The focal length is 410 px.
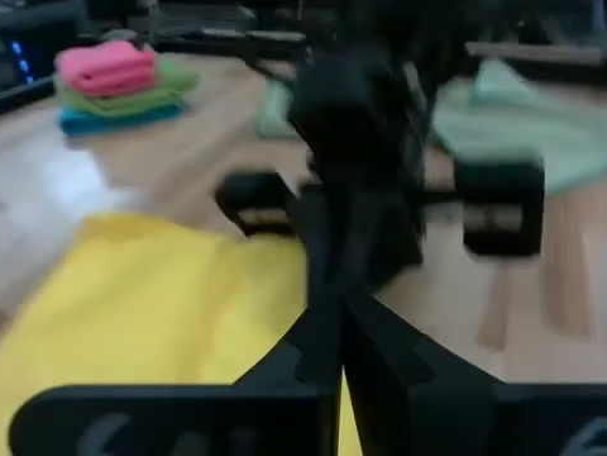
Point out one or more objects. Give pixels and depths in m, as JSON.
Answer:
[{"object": "towel", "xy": [144, 316], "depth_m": 0.245}]

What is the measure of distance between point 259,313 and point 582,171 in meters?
0.30

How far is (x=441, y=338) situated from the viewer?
22.5cm

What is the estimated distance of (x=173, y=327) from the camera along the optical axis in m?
0.24

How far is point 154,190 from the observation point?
0.36 metres

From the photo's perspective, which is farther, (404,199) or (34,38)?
(34,38)

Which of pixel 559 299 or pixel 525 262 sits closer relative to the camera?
pixel 559 299

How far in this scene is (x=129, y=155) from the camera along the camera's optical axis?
0.42m

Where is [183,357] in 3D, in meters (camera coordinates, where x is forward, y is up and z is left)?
(0.220, -0.070, 0.065)

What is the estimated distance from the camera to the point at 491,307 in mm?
241

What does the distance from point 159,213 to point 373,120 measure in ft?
0.68

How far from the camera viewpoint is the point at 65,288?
262 mm

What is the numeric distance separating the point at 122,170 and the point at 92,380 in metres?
0.24

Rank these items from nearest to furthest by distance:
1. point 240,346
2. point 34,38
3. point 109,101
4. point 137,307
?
point 240,346 < point 137,307 < point 109,101 < point 34,38

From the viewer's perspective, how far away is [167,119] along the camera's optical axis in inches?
19.63

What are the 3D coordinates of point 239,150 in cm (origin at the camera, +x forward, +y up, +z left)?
(42.3, 8.0, 6.6)

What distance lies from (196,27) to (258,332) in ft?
2.56

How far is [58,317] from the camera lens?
0.804 ft
